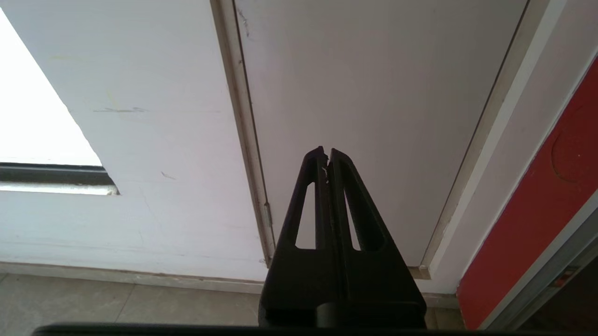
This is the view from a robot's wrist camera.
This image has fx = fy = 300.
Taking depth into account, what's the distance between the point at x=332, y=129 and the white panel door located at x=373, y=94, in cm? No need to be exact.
13 cm
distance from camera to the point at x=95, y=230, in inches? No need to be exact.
Roughly 43 in from the viewpoint.
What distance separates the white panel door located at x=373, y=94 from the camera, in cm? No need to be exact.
About 65 cm.
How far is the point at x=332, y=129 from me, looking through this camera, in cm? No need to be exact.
72 cm or so.
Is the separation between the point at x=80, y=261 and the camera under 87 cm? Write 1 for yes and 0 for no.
0
